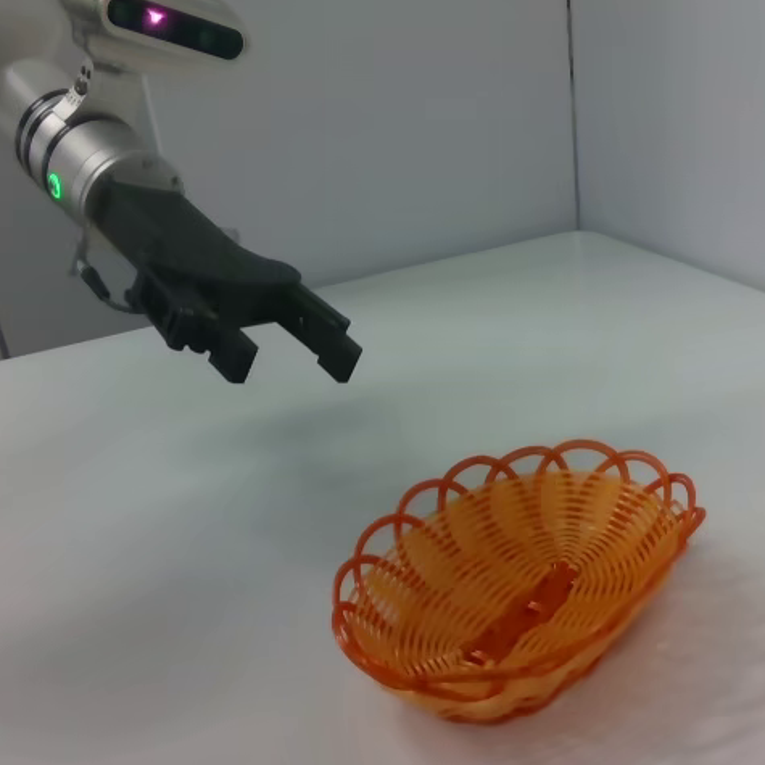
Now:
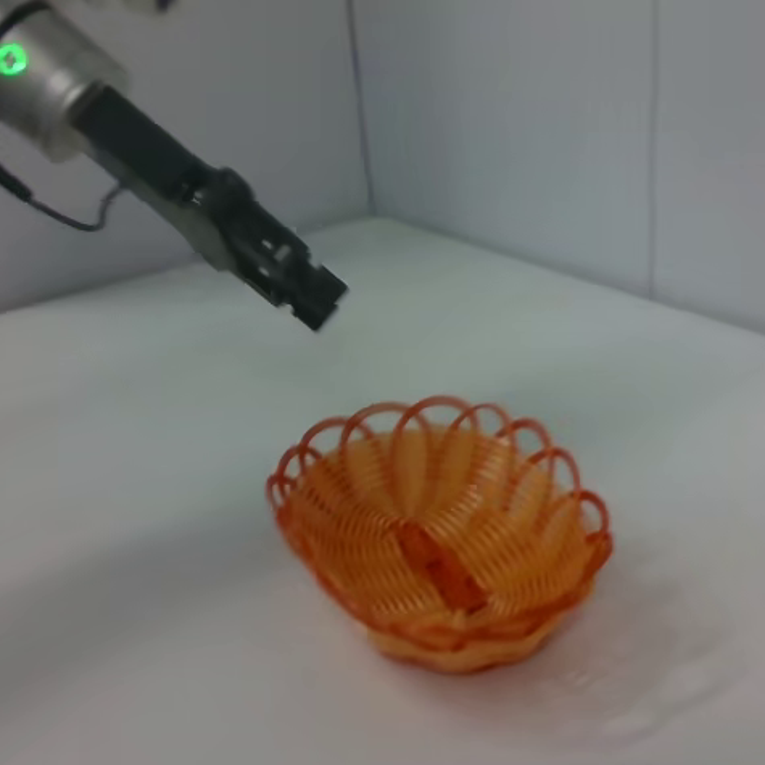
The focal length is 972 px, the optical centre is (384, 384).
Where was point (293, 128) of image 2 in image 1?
[502, 139]
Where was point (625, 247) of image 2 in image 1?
out of view
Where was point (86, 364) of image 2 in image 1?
[292, 370]
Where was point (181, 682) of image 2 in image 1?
[394, 710]
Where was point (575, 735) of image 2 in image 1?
out of view
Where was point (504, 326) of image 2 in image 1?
[724, 356]
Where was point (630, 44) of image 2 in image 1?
out of view
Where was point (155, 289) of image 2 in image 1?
[357, 296]
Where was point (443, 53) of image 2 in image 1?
[668, 66]
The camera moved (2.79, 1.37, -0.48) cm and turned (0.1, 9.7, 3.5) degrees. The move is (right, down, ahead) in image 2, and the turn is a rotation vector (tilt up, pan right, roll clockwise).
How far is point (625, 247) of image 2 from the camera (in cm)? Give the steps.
Match in image 1: out of view, so can't triangulate
Estimated depth ≈ 73.9 cm
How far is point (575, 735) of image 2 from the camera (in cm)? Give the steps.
Match in image 1: out of view, so can't triangulate
Estimated depth ≈ 34.6 cm
